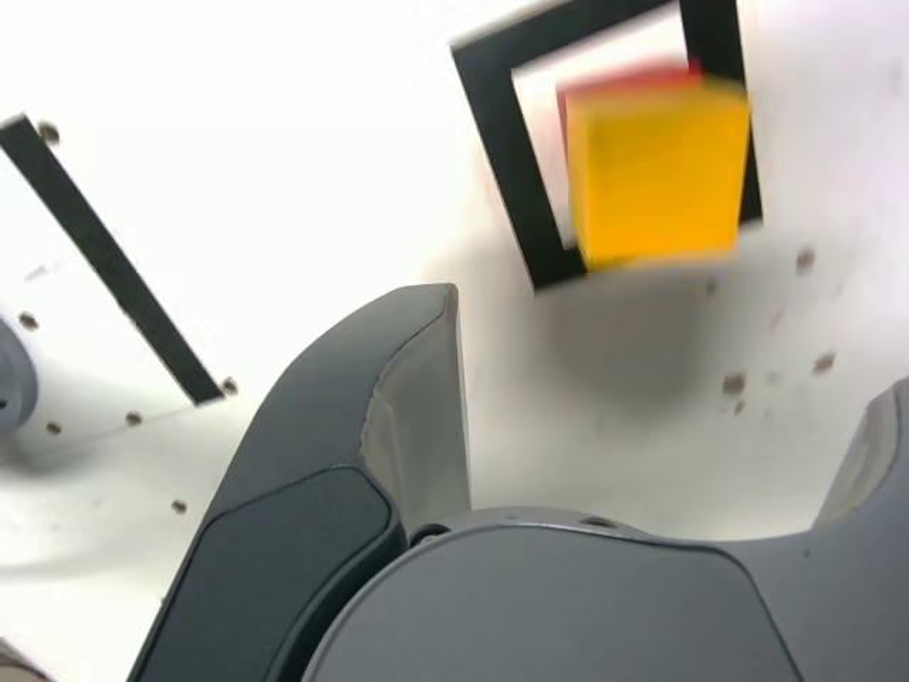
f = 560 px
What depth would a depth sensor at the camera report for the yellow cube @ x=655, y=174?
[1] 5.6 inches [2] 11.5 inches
[1] 5.6 inches
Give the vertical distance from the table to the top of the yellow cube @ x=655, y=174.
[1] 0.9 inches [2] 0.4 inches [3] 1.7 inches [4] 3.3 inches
[4] 3.3 inches
